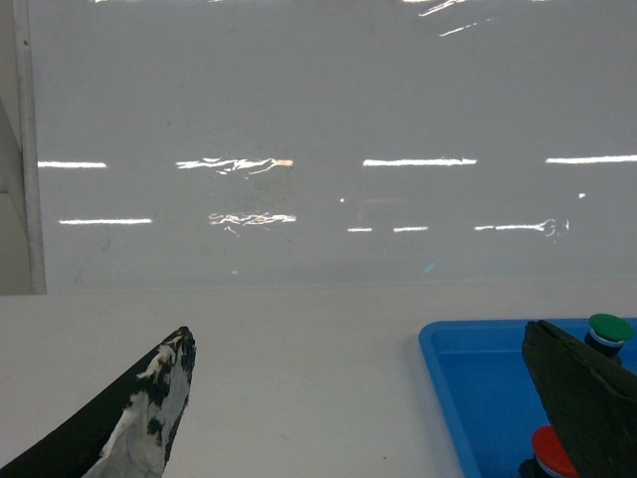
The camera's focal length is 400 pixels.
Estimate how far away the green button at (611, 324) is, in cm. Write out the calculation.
Real size ≈ 2.4 cm
Opposite edges: (607, 338), (615, 316)
Size in the image = √((615 - 607)² + (338 - 316)²) = 23 px
Depth = focal length × real size / size in the image = 400 × 2.4 / 23 = 41.7 cm
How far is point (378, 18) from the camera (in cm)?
56.5
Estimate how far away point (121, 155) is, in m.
0.578
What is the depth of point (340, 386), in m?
0.435
